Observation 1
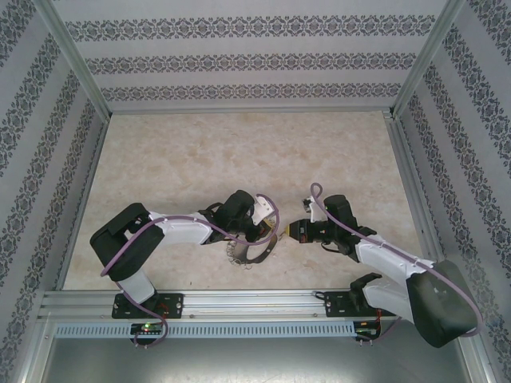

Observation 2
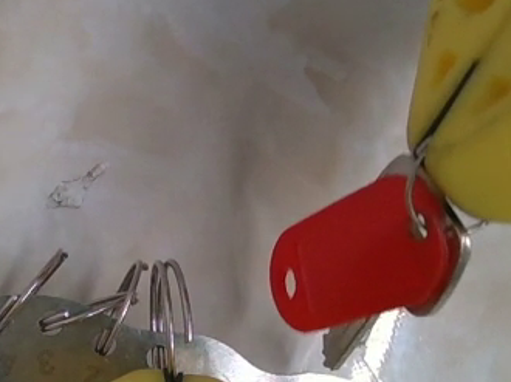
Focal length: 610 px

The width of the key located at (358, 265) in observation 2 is 2.2 cm.
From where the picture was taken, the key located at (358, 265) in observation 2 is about 10.6 cm away.
